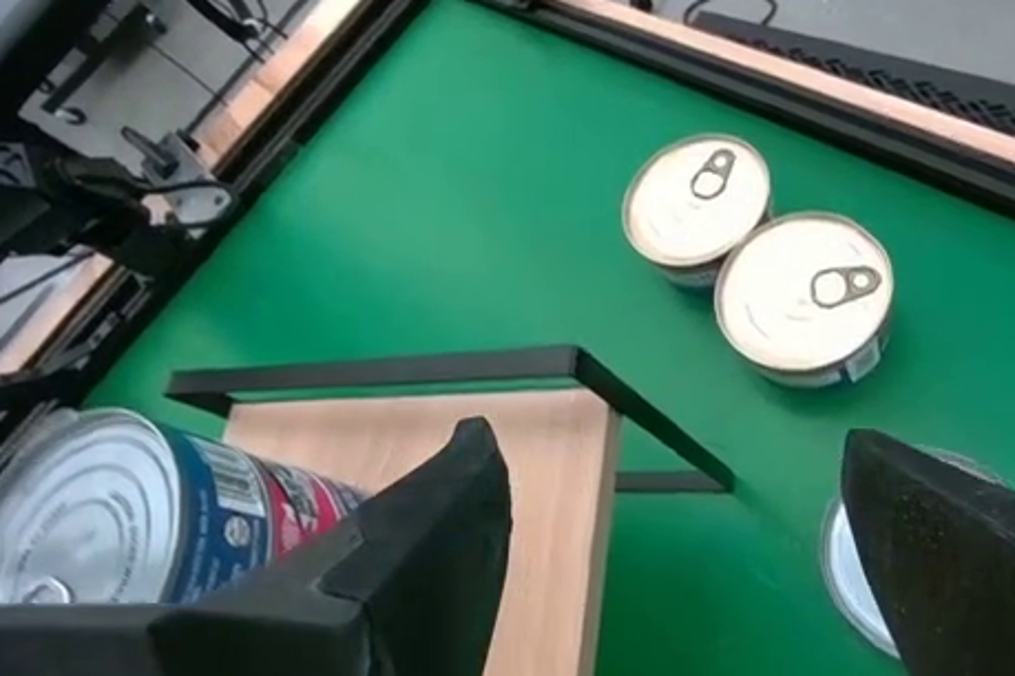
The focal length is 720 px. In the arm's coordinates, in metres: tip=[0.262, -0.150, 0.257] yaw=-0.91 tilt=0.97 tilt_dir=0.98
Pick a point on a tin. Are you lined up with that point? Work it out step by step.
Tin: pixel (839, 575)
Going straight down, the gripper lands at: (883, 650)
Gap right in the picture ≈ -0.009 m
Gap up in the picture ≈ 0.026 m
Picture right, in the arm's axes = (cos(yaw), sin(yaw)) = (cos(-0.91), sin(-0.91)) = (0.614, -0.790)
Picture up, in the arm's axes = (-sin(yaw), cos(yaw)) = (0.790, 0.614)
Move = gap right · picture right + gap up · picture up = -0.009 · (0.614, -0.790) + 0.026 · (0.790, 0.614) = (0.015, 0.023) m
New position = tip + move = (0.262, -0.150) + (0.015, 0.023) = (0.277, -0.127) m
Length of the move = √(0.015² + 0.023²) = 0.027 m
Lined up (within 0.02 m)? 0.027 ≥ 0.02, so no
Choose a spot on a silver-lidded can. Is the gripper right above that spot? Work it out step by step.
Silver-lidded can: pixel (702, 193)
Going straight down, the gripper lands at: (883, 650)
Gap right in the picture ≈ -0.048 m
Gap up in the picture ≈ 0.233 m
Picture right, in the arm's axes = (cos(yaw), sin(yaw)) = (cos(-0.91), sin(-0.91)) = (0.614, -0.790)
Picture up, in the arm's axes = (-sin(yaw), cos(yaw)) = (0.790, 0.614)
Move = gap right · picture right + gap up · picture up = -0.048 · (0.614, -0.790) + 0.233 · (0.790, 0.614) = (0.155, 0.181) m
New position = tip + move = (0.262, -0.150) + (0.155, 0.181) = (0.417, 0.031) m
Length of the move = √(0.155² + 0.181²) = 0.238 m
Lined up (within 0.02 m)? 0.238 ≥ 0.02, so no
